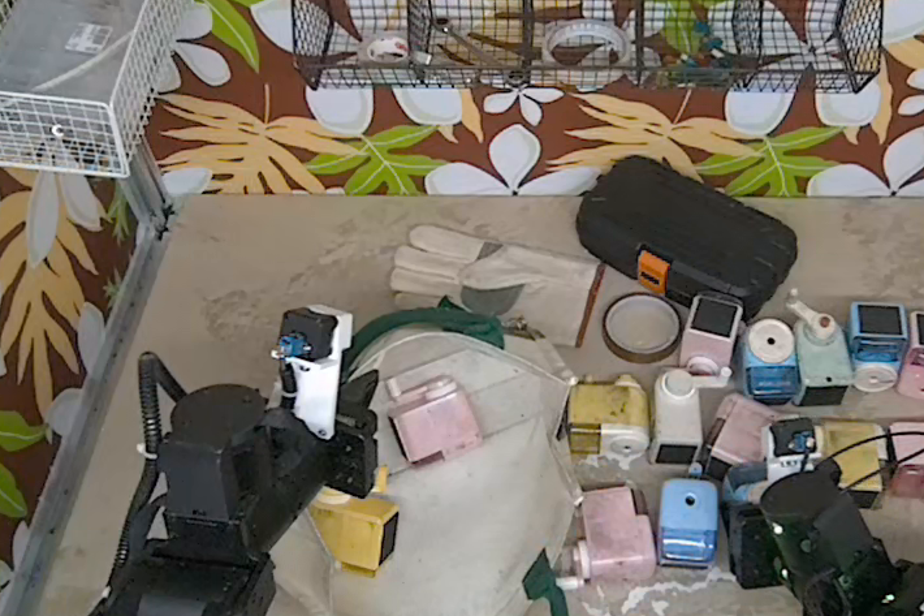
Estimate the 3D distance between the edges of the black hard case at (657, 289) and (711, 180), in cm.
18.2
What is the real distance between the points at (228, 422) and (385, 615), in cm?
36.2
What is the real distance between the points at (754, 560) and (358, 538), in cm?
35.8
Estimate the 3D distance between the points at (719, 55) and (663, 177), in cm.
22.9
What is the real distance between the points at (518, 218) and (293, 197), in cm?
30.2
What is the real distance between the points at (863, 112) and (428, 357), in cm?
61.5
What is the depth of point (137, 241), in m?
1.250
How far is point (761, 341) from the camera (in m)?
1.003
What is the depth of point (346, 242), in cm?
119.9
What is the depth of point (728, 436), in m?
0.956
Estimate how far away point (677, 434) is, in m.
0.965
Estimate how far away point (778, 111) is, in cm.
116.4
